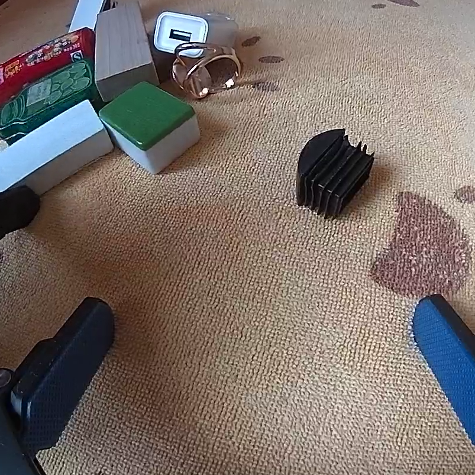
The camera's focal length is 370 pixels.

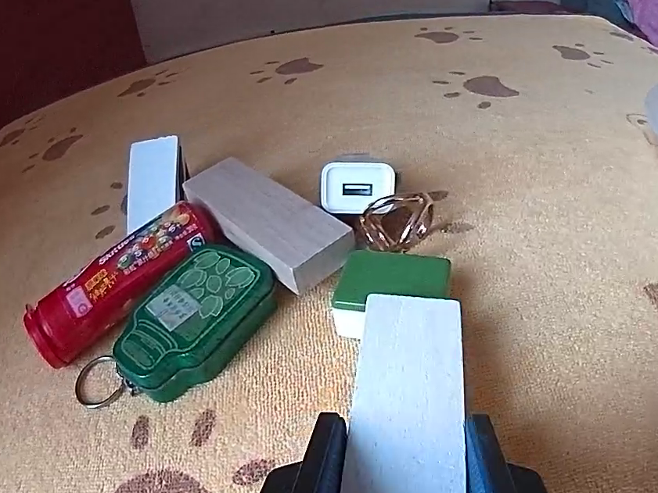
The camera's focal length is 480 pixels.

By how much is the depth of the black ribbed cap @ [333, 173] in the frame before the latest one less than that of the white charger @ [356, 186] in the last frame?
2.6 in
